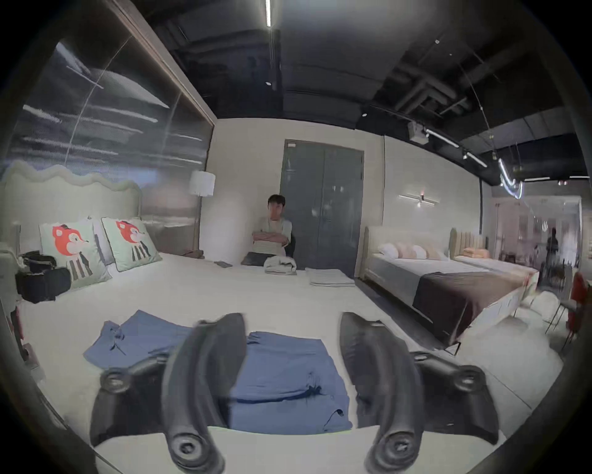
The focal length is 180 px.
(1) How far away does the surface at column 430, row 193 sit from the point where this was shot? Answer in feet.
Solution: 9.6 feet
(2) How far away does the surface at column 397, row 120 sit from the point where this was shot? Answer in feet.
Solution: 9.2 feet
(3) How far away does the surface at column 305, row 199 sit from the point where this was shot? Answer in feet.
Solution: 9.3 feet
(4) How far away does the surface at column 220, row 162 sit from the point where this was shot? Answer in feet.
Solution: 8.8 feet
